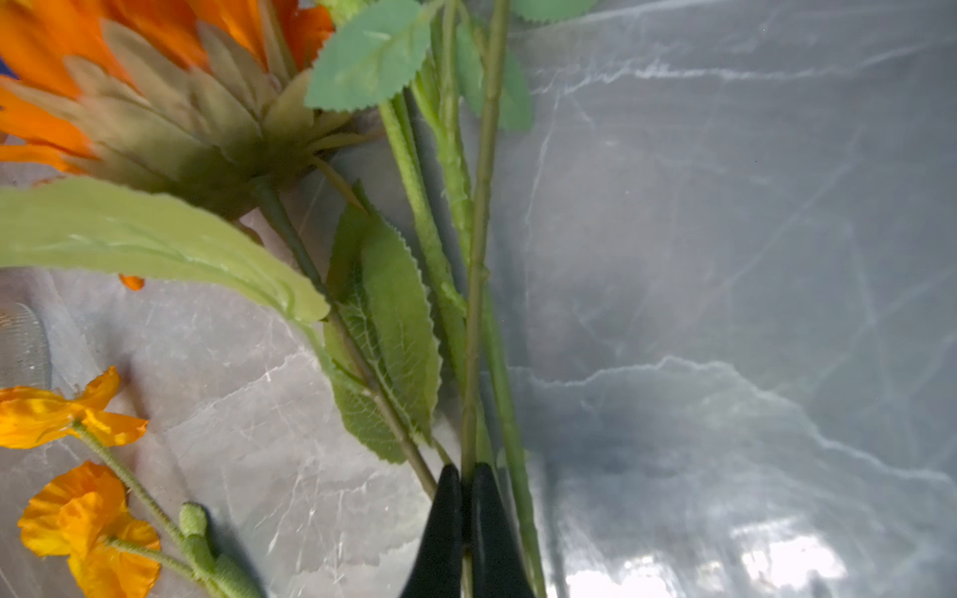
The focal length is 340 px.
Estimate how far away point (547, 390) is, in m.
0.102
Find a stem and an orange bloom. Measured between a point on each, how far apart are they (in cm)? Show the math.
Stem: at (87, 437), depth ≈ 16.4 cm
Orange bloom: at (78, 514), depth ≈ 16.1 cm
Gap across the image ≈ 3.3 cm
Depth gap = 16.4 - 16.1 = 0.3 cm
Distance = sqrt(gap across the image^2 + depth gap^2) = sqrt(3.3^2 + 0.3^2) = 3.3 cm
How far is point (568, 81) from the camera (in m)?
0.100
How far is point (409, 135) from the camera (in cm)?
11.3
